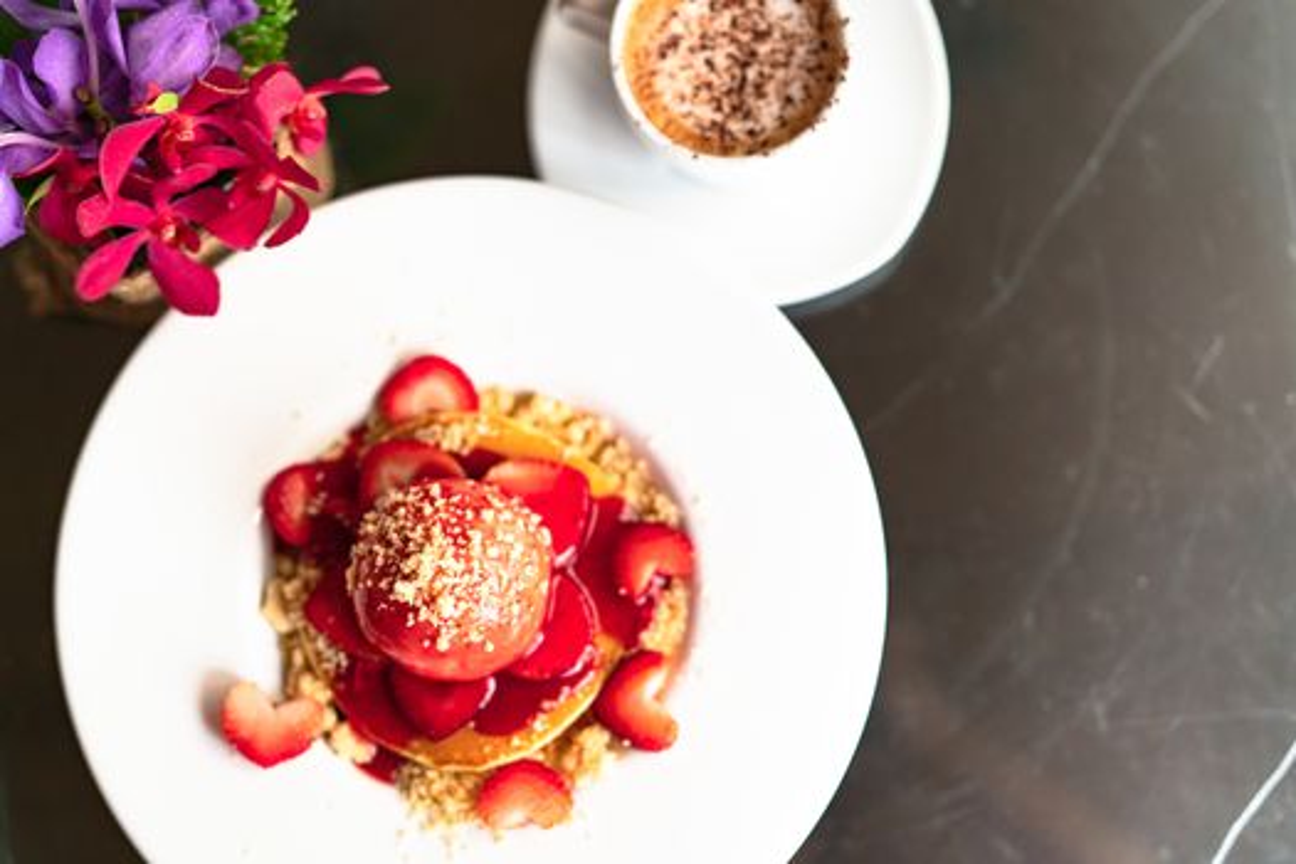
The flower pot lies at roughly 29.2in from the camera.
The pink orchid flower @ 156,240 lies at roughly 26.2in from the camera.
Pixel 1134,371 lies at roughly 31.5in from the camera.
Pixel 850,257 lies at roughly 30.0in from the camera.
